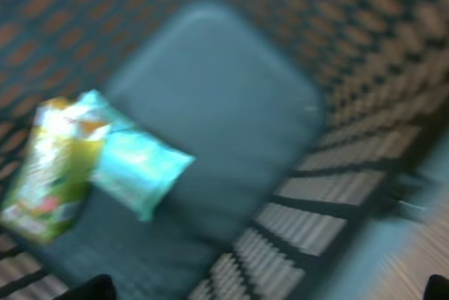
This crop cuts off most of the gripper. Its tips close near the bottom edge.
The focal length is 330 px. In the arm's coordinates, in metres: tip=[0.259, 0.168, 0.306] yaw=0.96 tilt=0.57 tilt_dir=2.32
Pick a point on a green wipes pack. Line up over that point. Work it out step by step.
Green wipes pack: pixel (141, 166)
Where the gripper would land: (229, 231)
Gap right in the image ~ -0.098 m
Gap up in the image ~ 0.070 m
Image right, in the arm's axes = (cos(yaw), sin(yaw)) = (cos(0.96), sin(0.96)) = (0.574, 0.819)
Image up, in the arm's axes = (-sin(yaw), cos(yaw)) = (-0.819, 0.574)
Move = gap right * image right + gap up * image up = -0.098 * (0.574, 0.819) + 0.070 * (-0.819, 0.574) = (-0.114, -0.040) m
New position = tip + move = (0.259, 0.168) + (-0.114, -0.040) = (0.145, 0.128) m
Length of the move = sqrt((-0.114)**2 + (-0.040)**2) = 0.121 m
Lined up before the move (within 0.02 m)? 0.121 >= 0.02, so no
